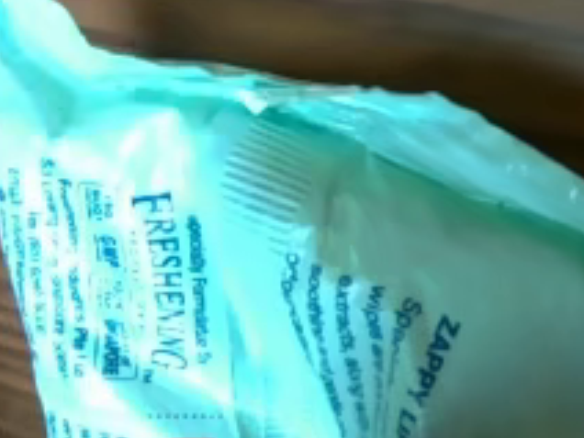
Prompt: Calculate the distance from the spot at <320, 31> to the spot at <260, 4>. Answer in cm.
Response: 0.8 cm

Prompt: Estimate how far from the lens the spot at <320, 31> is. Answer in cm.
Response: 10.1 cm

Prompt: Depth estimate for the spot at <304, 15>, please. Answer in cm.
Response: 10.2 cm

